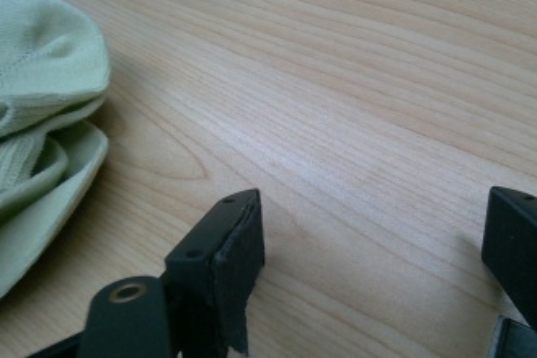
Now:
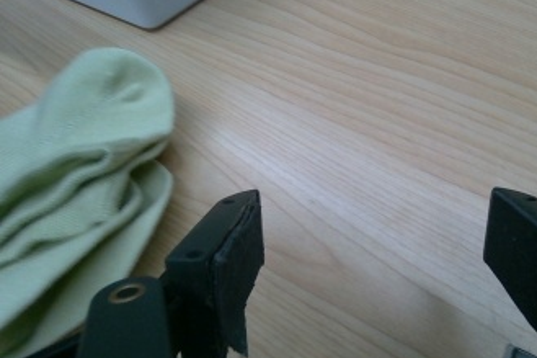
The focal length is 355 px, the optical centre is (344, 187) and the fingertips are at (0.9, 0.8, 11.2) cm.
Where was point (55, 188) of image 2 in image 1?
out of view
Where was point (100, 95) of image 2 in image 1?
[19, 50]
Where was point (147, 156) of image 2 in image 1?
[74, 116]
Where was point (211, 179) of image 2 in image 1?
[158, 144]
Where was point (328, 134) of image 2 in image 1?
[293, 91]
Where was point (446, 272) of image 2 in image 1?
[425, 236]
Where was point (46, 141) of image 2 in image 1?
out of view
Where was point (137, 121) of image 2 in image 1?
[66, 79]
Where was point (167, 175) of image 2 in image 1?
[102, 139]
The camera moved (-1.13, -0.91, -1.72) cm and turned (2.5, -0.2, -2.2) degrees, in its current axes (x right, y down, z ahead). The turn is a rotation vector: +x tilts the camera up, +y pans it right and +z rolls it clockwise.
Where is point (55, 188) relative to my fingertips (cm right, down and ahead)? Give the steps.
Match in image 1: out of view, so can't triangulate
Depth ≈ 11.5 cm
Right of the camera = (x − centre x) × depth / focal length = (55 − 344) × 11.5 / 355 = -9.4 cm
Down from the camera = (y − centre y) × depth / focal length = (188 − 187) × 11.5 / 355 = 0.0 cm
Offset = (right, down, depth) − fingertips = (-9.4, 0.0, 11.5) − (0.9, 0.8, 11.2) = (-10.3, -0.8, 0.3) cm
Would closing now pinch that exact spot? no
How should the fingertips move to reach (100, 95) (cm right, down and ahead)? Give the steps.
Match in image 1: (19, 50)
Lens distortion: small
Corrected for the turn = (19, 50) rotated by (-2.5, 0.2, 2.2) degrees = (32, 56)
Parallax in x = 32 − 100 = -68 px
Pixels from centre = 32 − 344 = -312 px
Depth = (focal length × move right − pixels from centre × move ahead) / parallax = (355 × (-1.13) − (-312) × (-1.72)) / (-68) = (-401.15 − 536.64) / (-68) = -937.79 / (-68) = 13.8 cm
Right of the camera = (x − centre x) × depth / focal length = (100 − 344) × 13.8 / 355 = -9.5 cm
Down from the camera = (y − centre y) × depth / focal length = (95 − 187) × 13.8 / 355 = -3.6 cm
Offset = (right, down, depth) − fingertips = (-9.5, -3.6, 13.8) − (0.9, 0.8, 11.2) = (-10.4, -4.4, 2.6) cm
Would closing now pinch that exact spot? no
